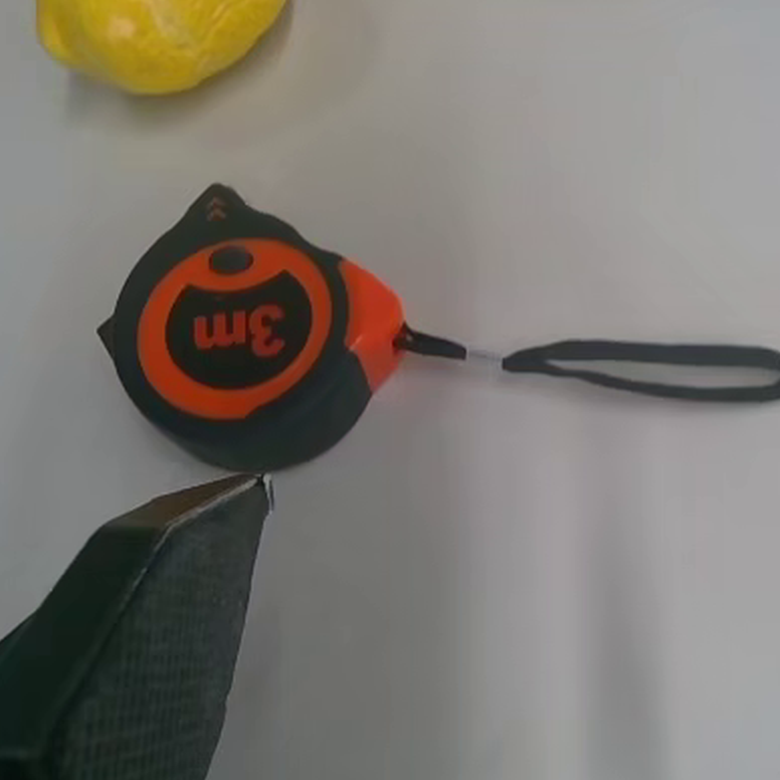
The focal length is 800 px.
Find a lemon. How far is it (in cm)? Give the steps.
Position in the image: (161, 15)
Endpoints: (37, 22), (276, 22)
Apparent size = 276 - 37 = 239 px
Real size ≈ 5.9 cm
Distance from the camera = focal length * real size / apparent size = 800 * 5.9 / 239 = 19.7 cm
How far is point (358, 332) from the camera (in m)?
0.17
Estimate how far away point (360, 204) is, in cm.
22.4
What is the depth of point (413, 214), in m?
0.22
